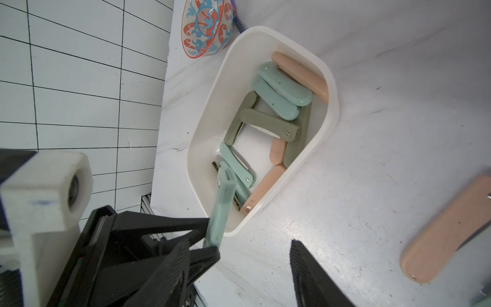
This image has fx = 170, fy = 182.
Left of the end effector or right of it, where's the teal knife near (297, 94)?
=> Right
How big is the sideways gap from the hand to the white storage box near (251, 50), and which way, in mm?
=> Right 16 millimetres
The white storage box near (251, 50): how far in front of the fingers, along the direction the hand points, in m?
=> 0.205 metres
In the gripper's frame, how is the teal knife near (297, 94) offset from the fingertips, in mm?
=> Right 70 millimetres, then up 55 millimetres, then forward 154 millimetres
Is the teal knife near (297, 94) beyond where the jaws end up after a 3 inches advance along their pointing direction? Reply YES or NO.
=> YES
